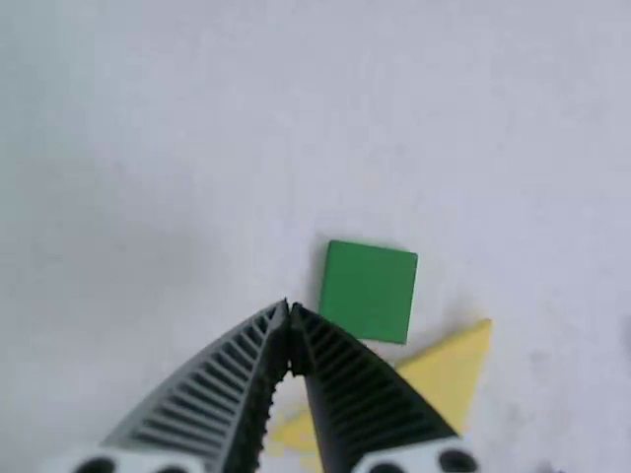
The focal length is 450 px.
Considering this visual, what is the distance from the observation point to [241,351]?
4.06 inches

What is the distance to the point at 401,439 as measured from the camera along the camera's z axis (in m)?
0.085

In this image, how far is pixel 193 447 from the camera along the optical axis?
0.270ft

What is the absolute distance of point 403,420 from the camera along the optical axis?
0.089 meters

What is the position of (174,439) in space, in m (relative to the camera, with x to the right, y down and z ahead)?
(-0.024, 0.039, 0.084)

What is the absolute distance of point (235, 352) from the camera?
0.341ft

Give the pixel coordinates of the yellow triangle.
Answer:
[444, 369]

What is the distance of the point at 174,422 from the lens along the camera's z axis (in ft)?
0.283

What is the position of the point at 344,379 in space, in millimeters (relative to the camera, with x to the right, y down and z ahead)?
(9, 33, 99)

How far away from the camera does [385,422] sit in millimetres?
89

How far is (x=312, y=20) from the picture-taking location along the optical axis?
189mm

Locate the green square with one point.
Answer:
[370,293]
